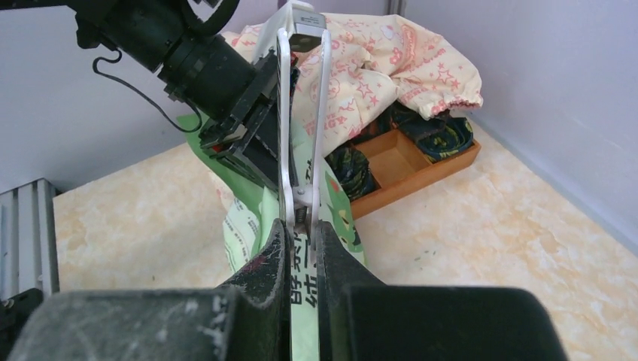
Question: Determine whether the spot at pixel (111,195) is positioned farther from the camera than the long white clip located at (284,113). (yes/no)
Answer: yes

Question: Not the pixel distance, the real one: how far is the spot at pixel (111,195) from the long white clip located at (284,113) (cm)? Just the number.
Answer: 52.6

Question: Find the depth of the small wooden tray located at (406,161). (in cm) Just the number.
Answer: 53.3

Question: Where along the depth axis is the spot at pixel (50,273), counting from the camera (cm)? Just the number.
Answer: 46.2

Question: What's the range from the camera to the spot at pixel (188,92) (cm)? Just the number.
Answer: 24.7

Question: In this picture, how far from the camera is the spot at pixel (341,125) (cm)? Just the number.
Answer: 43.8

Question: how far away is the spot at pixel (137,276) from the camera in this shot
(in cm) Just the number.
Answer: 45.3

